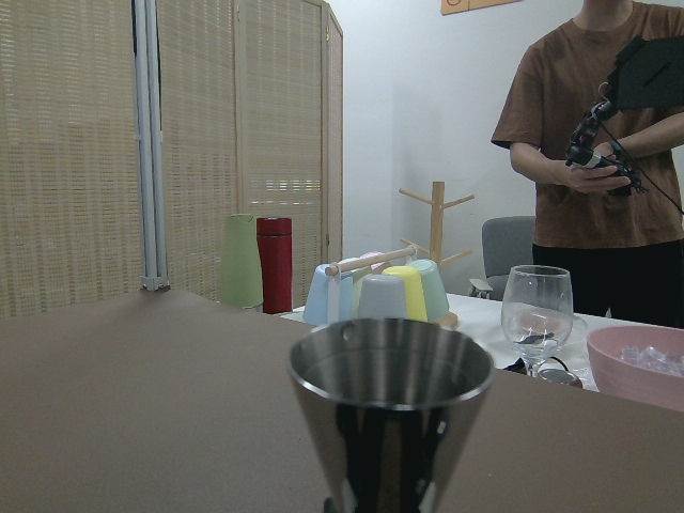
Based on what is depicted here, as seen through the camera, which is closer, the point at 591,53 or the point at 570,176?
the point at 570,176

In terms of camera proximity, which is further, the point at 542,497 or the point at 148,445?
the point at 148,445

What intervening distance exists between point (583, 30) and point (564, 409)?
116.6 cm

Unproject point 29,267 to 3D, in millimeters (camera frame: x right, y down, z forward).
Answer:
(-712, 19, 1126)

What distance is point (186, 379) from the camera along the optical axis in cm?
48.1

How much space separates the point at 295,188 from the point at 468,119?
105.1cm

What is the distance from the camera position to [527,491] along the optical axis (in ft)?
1.026

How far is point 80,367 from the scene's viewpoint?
20.07 inches

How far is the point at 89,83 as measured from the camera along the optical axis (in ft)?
3.827

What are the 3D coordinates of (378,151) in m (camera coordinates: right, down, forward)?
(0.198, -0.590, 2.711)

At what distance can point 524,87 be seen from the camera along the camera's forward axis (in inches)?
52.82

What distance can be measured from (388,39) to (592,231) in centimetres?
172.3

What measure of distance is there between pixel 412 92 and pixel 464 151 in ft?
1.375

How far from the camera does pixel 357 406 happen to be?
16.4 cm

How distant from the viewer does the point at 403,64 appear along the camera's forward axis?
255.7 cm

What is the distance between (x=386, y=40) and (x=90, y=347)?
7.968 feet

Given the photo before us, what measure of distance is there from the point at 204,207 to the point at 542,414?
1.284m

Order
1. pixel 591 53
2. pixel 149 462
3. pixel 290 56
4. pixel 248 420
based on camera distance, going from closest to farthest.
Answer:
pixel 149 462, pixel 248 420, pixel 591 53, pixel 290 56

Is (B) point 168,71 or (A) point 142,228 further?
(B) point 168,71

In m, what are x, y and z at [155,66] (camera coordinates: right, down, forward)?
(-0.291, -0.300, 0.773)

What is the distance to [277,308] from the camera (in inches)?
34.65

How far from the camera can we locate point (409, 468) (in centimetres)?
17.2

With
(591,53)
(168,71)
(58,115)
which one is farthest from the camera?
(168,71)
